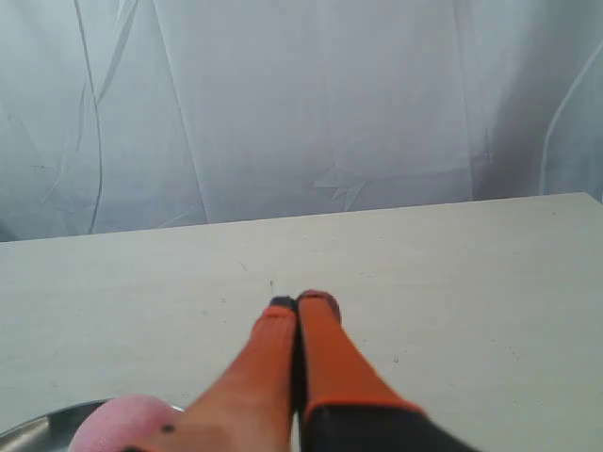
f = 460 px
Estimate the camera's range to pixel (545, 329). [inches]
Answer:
around 17.9 in
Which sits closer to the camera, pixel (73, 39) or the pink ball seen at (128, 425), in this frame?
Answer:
the pink ball seen at (128, 425)
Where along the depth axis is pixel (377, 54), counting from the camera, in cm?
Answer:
around 77.2 cm
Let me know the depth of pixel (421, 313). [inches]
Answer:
around 19.4 in
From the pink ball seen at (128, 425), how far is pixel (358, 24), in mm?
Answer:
around 661 mm
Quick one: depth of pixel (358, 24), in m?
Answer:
around 0.755 m
